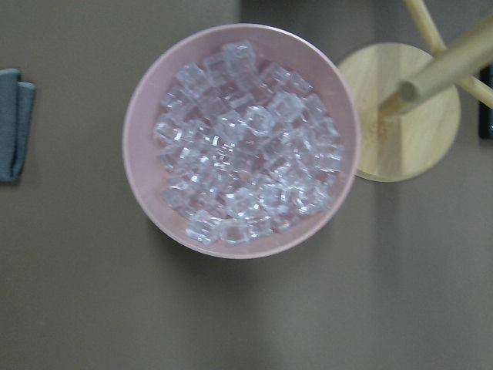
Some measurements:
- the pink bowl @ <276, 45> range from camera: 32.4 cm.
- the pink bowl @ <276, 45> est. width: 20.0 cm.
